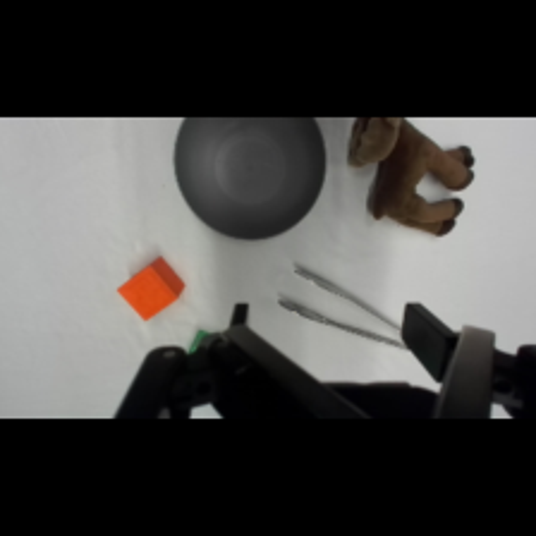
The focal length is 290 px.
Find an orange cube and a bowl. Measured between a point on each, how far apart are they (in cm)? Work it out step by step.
Orange cube: pixel (151, 288), depth ≈ 37.7 cm
Bowl: pixel (250, 175), depth ≈ 39.3 cm
Difference in the image plane ≈ 19.8 cm
Depth difference = 39.3 - 37.7 = 1.6 cm
Total distance = sqrt(difference in the image plane^2 + depth difference^2) = sqrt(19.8^2 + 1.6^2) = 19.9 cm
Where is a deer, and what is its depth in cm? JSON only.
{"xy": [407, 180], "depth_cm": 36.4}
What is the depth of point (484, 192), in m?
0.43
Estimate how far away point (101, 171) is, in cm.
37.9
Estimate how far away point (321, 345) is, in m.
0.47
